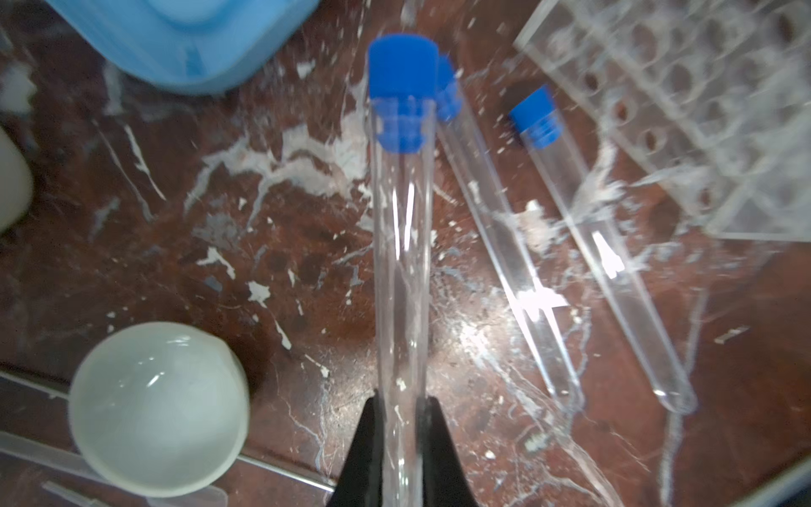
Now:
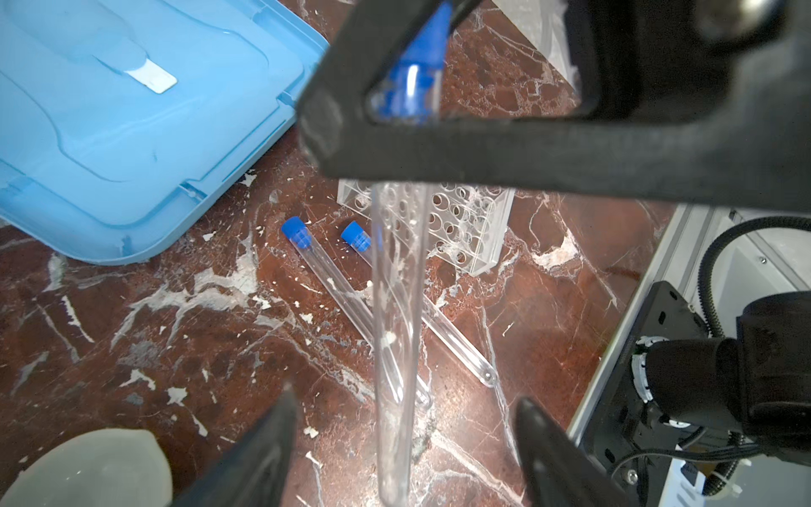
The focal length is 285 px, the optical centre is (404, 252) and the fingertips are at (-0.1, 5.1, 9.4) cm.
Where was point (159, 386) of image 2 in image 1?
[239, 276]
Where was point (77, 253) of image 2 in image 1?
[129, 63]
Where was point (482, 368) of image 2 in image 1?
[667, 377]
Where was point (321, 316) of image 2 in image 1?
[448, 238]
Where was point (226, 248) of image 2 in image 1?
[328, 96]
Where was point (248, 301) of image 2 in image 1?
[351, 190]
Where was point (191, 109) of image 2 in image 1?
out of view
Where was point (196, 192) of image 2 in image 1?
out of view
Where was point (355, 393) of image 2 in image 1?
[473, 355]
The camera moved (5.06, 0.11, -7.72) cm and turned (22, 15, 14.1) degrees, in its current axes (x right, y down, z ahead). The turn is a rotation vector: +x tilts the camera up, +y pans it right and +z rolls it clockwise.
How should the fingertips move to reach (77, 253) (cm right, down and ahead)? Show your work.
In image 1: (129, 63)
Lens distortion: small
With the camera's turn undone = (129, 63) rotated by (-22, -15, -14.1) degrees = (-41, 246)
Disparity in x = -41 − 77 = -118 px
Pixels from centre = -41 − 404 = -445 px
Depth = (focal length × move right − pixels from centre × move ahead) / disparity = (285 × 5.06 − (-445) × (-7.72)) / (-118) = (1442.1 − 3435.4) / (-118) = -1993.3 / (-118) = 16.9 cm
Right of the camera = (x − centre x) × depth / focal length = (77 − 404) × 16.9 / 285 = -19.4 cm
Down from the camera = (y − centre y) × depth / focal length = (253 − 252) × 16.9 / 285 = 0.1 cm
Offset = (right, down, depth) − fingertips = (-19.4, 0.1, 16.9) − (-0.1, 5.1, 9.4) = (-19.3, -5.0, 7.5) cm
Between the fingers? no
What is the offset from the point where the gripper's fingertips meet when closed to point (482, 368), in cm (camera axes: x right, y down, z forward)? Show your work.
In image 1: (667, 377)
Lens distortion: small
With the camera's turn undone = (667, 377) rotated by (-22, -15, -14.1) degrees = (623, 425)
Disparity in x = 623 − 482 = 141 px
Pixels from centre = 623 − 404 = 219 px
Depth = (focal length × move right − pixels from centre × move ahead) / disparity = (285 × 5.06 − 219 × (-7.72)) / 141 = (1442.1 − (-1690.68)) / 141 = 3132.78 / 141 = 22.2 cm
Right of the camera ≈ 6.1 cm
Down from the camera ≈ 8.4 cm
Offset = (right, down, depth) − fingertips = (6.1, 8.4, 22.2) − (-0.1, 5.1, 9.4) = (6.2, 3.3, 12.8) cm
Between the fingers? no
